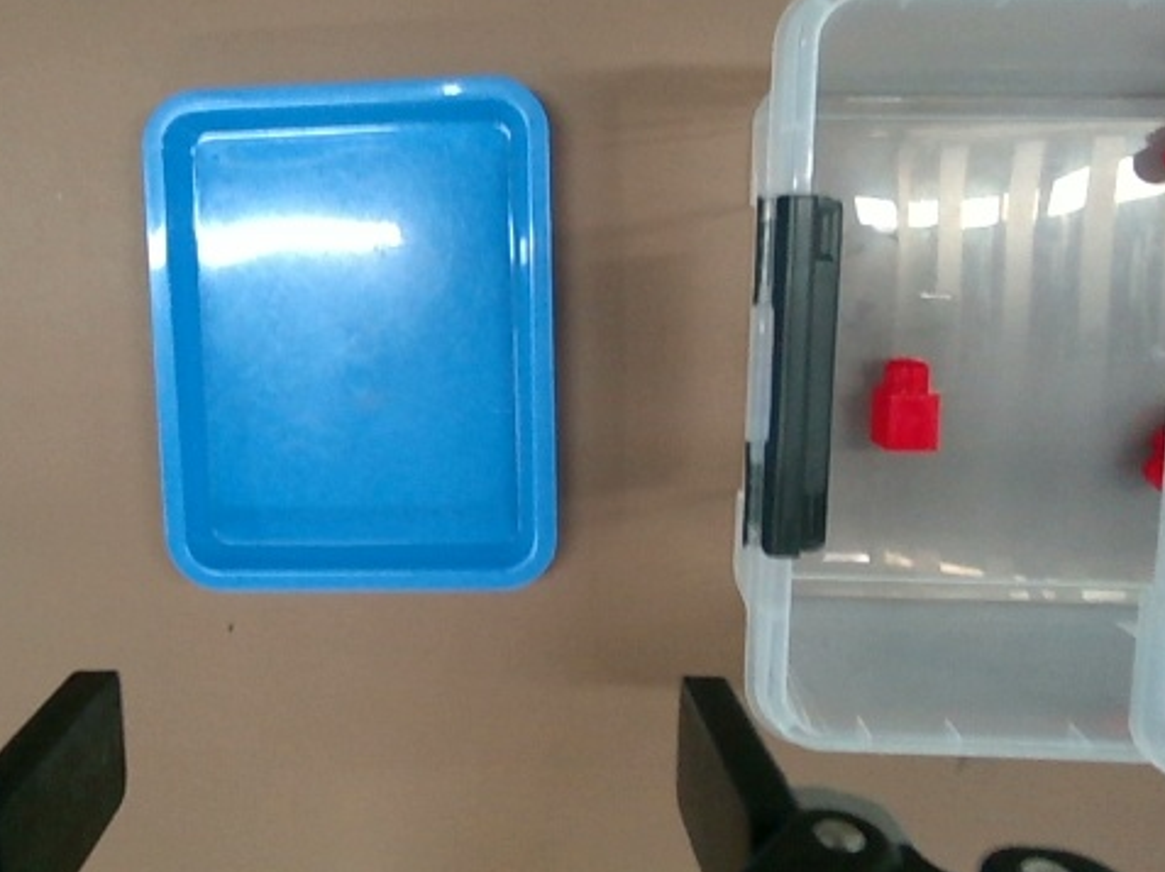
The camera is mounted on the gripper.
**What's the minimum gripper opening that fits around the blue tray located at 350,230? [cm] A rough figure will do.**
26 centimetres.

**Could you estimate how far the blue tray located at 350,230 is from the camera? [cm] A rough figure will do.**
64 centimetres.

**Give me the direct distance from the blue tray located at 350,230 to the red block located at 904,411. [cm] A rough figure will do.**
37 centimetres.

